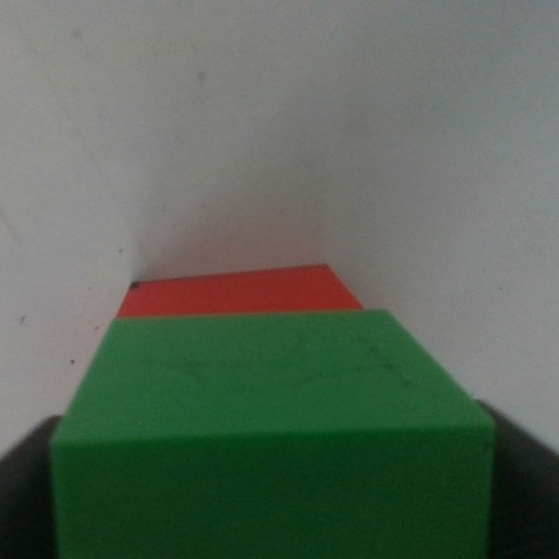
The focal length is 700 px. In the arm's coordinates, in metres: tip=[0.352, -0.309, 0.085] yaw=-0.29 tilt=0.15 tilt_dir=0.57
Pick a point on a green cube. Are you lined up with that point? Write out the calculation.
Green cube: at (272, 435)
Going straight down, the gripper lands at: (266, 462)
Gap right in the image ≈ -0.002 m
Gap up in the image ≈ 0.016 m
Image right, in the arm's axes = (cos(yaw), sin(yaw)) = (cos(-0.29), sin(-0.29)) = (0.958, -0.286)
Image up, in the arm's axes = (-sin(yaw), cos(yaw)) = (0.286, 0.958)
Move = gap right · image right + gap up · image up = -0.002 · (0.958, -0.286) + 0.016 · (0.286, 0.958) = (0.003, 0.016) m
New position = tip + move = (0.352, -0.309) + (0.003, 0.016) = (0.355, -0.293) m
Length of the move = √(0.003² + 0.016²) = 0.016 m
Lined up (within 0.02 m)? 0.016 < 0.02, so yes
